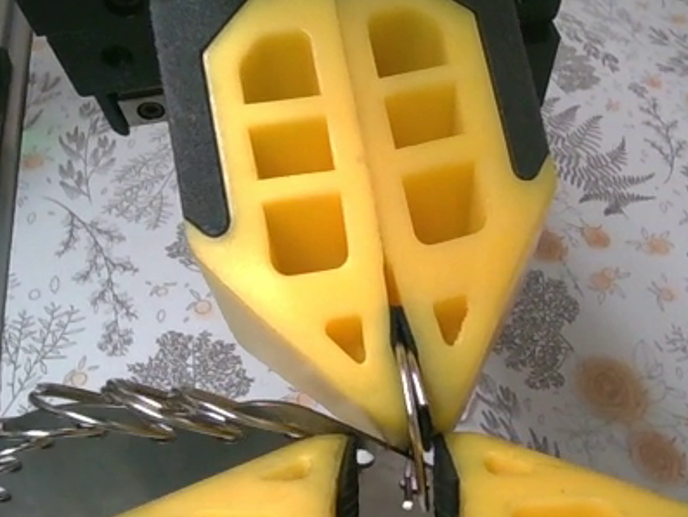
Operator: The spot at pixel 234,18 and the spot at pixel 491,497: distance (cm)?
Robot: 7.1 cm
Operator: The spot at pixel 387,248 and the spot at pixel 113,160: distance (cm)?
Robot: 40.4 cm
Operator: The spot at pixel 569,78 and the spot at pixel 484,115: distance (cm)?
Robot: 52.7 cm
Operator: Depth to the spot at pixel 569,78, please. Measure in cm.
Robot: 57.0 cm
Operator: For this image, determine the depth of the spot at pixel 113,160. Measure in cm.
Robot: 45.7 cm
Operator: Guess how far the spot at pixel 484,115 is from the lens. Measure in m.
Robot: 0.093 m
